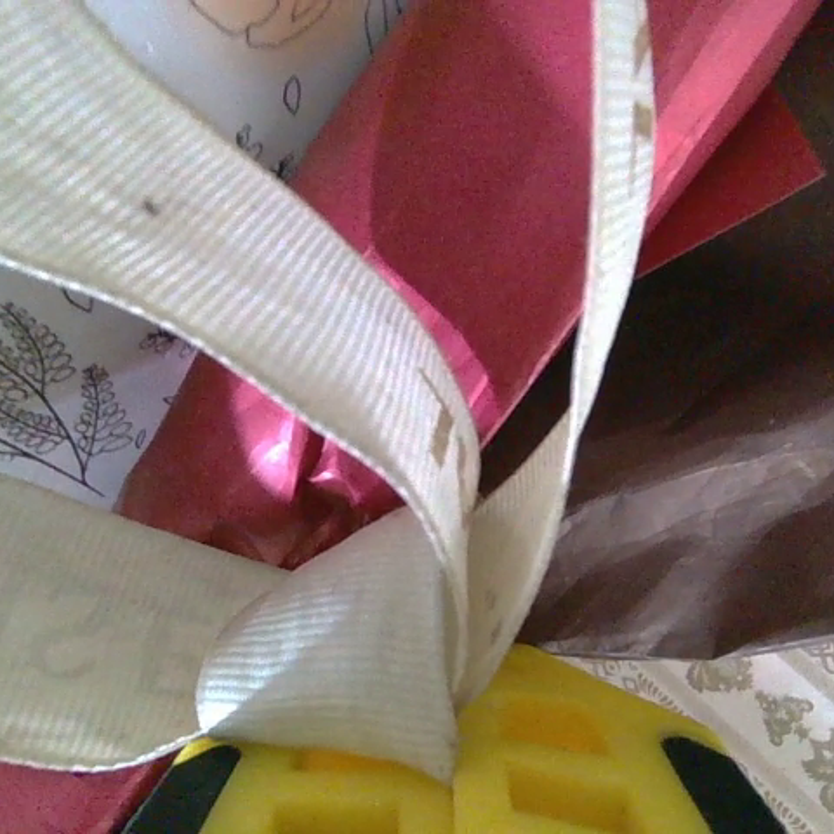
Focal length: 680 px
Q1. Looking at the image, does the ribbon at (311, 348) sit to the right of the end effector? Return a boolean.
A1. false

Q2. To center the paper at (483, 157) on the gripper's axis, what sideways and vertical motion is required, in cm? Roughly is fine.
A2. 0 centimetres right; 7 centimetres up

Q3. In the wrist-mounted camera's picture, how far above or below the tool's aim does the ribbon at (311, 348) appear, in cm? Roughly is fine.
A3. 5 centimetres up

